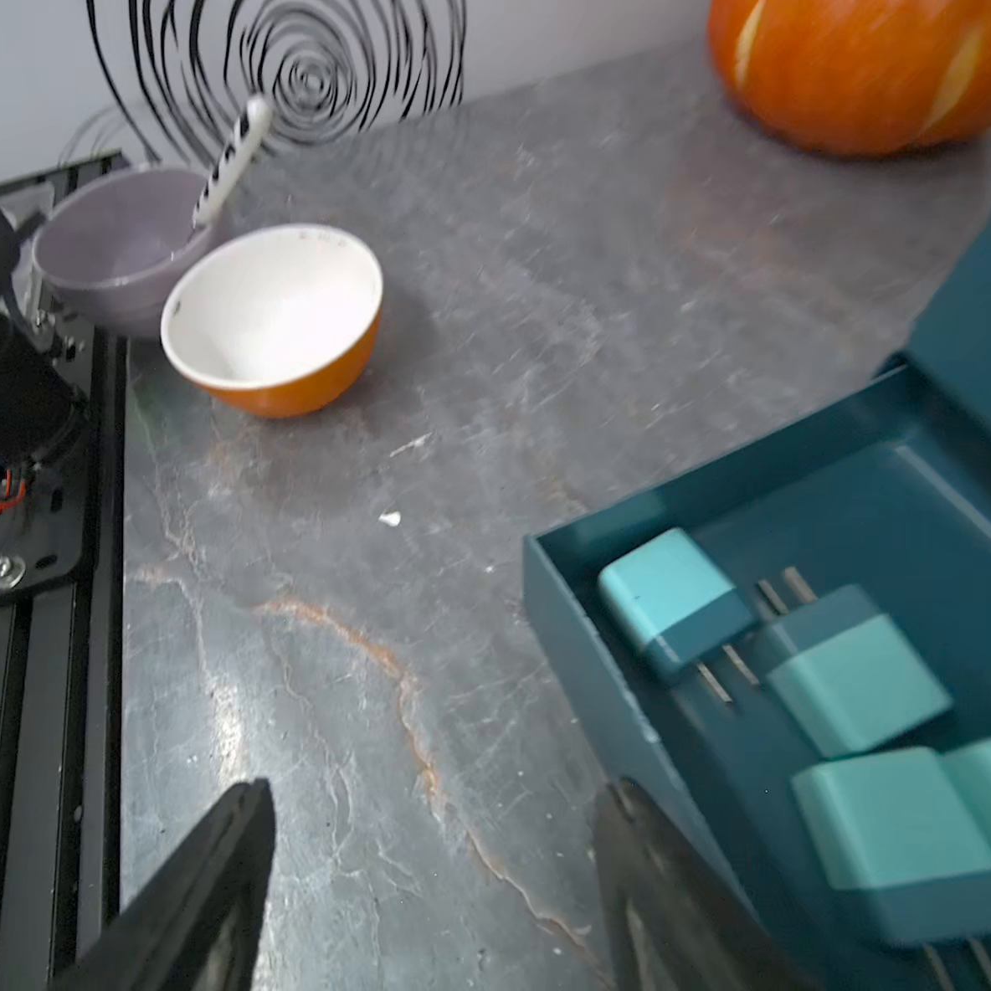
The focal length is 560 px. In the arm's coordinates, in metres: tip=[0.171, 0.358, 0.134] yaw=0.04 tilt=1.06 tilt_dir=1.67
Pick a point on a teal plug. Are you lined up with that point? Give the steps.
Teal plug: at (676, 605)
Where the gripper would land if it went straight down: (478, 853)
Gap right in the picture ≈ 0.080 m
Gap up in the picture ≈ 0.073 m
Picture right, in the arm's axes = (cos(yaw), sin(yaw)) = (cos(0.04), sin(0.04)) = (0.999, 0.040)
Picture up, in the arm's axes = (-sin(yaw), cos(yaw)) = (-0.040, 0.999)
Move = gap right × picture right + gap up × picture up = 0.080 × (0.999, 0.040) + 0.073 × (-0.040, 0.999) = (0.077, 0.076) m
Target = tip + move = (0.171, 0.358) + (0.077, 0.076) = (0.248, 0.434) m
Distance to move = √(0.077² + 0.076²) = 0.108 m
Lined up (within 0.02 m)? 0.108 ≥ 0.02, so no
